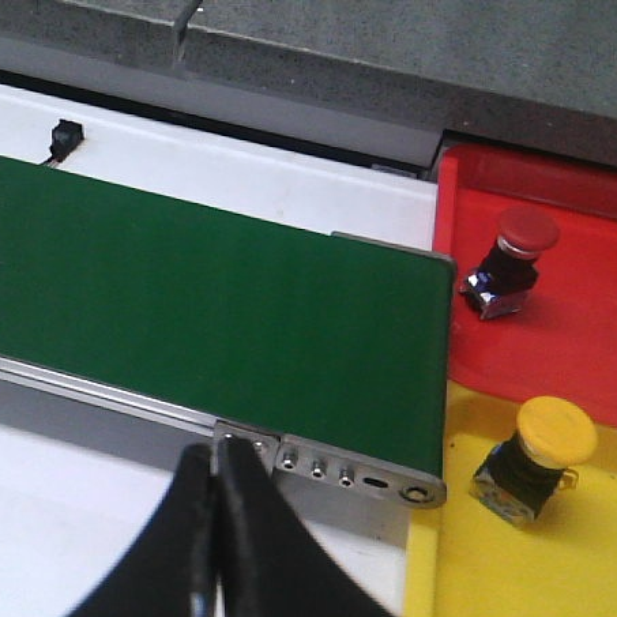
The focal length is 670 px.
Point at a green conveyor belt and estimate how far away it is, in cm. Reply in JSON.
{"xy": [232, 316], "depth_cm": 37.4}
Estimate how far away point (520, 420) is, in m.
0.337
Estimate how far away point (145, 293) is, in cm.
38.0
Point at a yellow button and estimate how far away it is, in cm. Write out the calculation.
Position in the image: (559, 432)
Edges: (540, 397), (573, 463)
Apparent size = √((573 - 540)² + (463 - 397)²) = 74 px
Physical size ≈ 3.5 cm
Distance from the camera = focal length · physical size / apparent size = 670 · 3.5 / 74 = 31.7 cm
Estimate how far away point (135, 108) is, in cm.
61.1
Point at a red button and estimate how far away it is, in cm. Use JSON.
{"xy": [531, 230], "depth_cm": 42.5}
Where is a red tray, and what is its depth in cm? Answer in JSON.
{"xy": [579, 343], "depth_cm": 46.9}
